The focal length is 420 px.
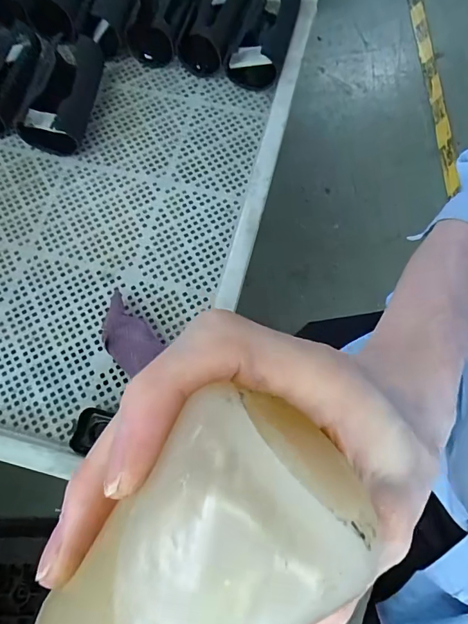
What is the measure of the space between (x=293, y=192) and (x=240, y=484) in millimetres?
1115

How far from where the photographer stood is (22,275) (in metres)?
0.554

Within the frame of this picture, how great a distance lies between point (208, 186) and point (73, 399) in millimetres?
339

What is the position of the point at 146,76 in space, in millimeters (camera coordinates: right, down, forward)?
(-135, -366, 650)

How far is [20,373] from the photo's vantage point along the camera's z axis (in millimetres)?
521

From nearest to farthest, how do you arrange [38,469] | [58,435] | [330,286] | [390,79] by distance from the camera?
[38,469]
[58,435]
[330,286]
[390,79]

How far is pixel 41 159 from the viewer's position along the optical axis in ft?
1.997

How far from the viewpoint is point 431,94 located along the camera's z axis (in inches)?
47.32

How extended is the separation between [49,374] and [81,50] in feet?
1.545

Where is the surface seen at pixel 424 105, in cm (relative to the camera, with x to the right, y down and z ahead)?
(55.1, -59.6, 121.2)

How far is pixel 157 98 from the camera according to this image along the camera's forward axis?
0.639 meters

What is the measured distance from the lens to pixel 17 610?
750 mm

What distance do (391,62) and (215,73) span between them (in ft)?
2.888

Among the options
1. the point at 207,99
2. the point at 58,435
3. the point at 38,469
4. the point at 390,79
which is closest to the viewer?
the point at 38,469

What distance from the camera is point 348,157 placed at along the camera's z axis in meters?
1.154

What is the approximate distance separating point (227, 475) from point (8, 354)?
51.4 centimetres

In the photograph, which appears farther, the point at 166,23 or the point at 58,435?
the point at 166,23

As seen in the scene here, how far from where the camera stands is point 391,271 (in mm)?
1097

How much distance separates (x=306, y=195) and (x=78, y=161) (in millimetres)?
679

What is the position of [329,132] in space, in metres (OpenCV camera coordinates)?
(0.275, -0.516, 1.208)

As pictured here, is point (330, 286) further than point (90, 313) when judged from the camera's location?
Yes

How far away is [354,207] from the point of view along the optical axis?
1128 mm

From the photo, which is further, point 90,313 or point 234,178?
point 234,178
